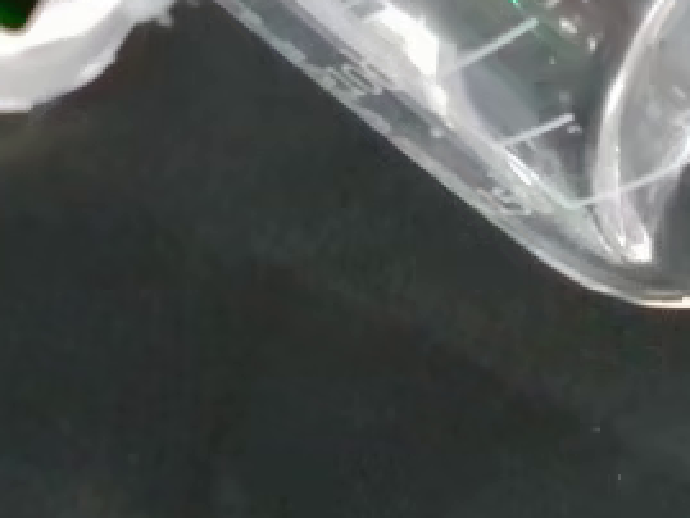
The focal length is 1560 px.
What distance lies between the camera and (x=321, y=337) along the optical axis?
247 mm

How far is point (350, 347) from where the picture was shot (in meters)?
0.25

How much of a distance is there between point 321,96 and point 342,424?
0.179 feet

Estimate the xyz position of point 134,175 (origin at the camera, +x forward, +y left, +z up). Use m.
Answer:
(0.250, 0.034, 0.013)

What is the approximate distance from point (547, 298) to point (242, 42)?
0.214 feet

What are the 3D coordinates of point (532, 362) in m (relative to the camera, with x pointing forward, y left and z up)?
(0.251, -0.030, -0.017)

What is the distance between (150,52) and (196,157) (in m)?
0.02

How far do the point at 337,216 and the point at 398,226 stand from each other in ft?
0.03

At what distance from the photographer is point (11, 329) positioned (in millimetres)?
241

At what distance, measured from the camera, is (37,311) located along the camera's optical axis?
242 mm

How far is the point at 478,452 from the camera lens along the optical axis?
0.807ft

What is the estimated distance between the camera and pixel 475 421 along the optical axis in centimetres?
24.7

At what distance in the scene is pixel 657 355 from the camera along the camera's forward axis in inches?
10.00

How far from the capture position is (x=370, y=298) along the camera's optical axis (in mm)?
250
